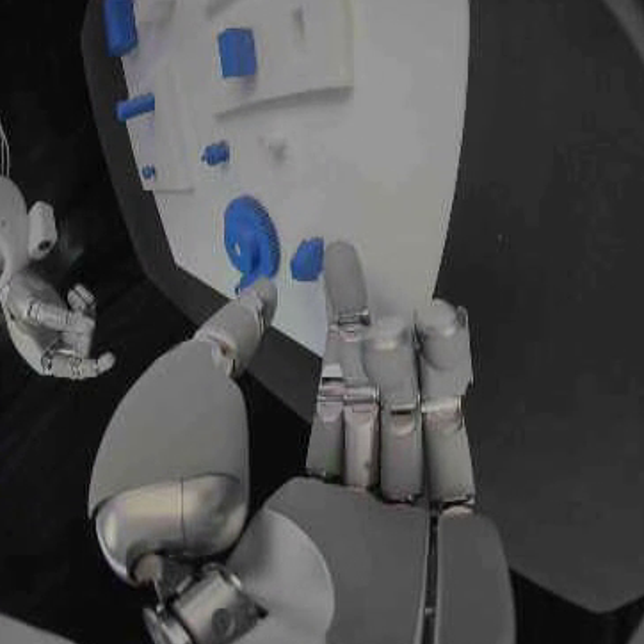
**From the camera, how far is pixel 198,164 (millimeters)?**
About 198 millimeters from the camera.

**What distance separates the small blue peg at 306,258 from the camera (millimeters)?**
150 millimeters.

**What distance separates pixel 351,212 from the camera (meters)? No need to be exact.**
Roughly 0.14 meters.

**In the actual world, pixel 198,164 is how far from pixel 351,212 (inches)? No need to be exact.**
About 6 inches.

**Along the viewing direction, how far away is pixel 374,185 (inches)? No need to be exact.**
5 inches.

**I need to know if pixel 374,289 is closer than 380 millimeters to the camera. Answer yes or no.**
yes

